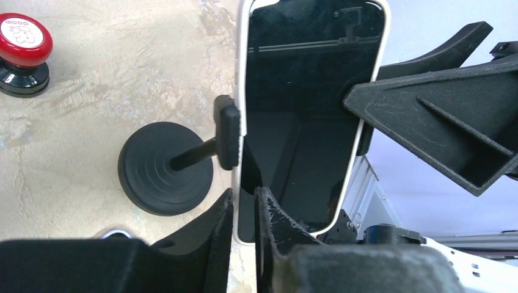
For alignment with the red knob, would you move the gripper left or right? Answer: Left
Lateral offset direction of the phone relative to the TCP: left or right? Answer: Right
How far ahead of your fingertips is the phone, counting only the way the gripper faces? Answer: About 3.4 cm
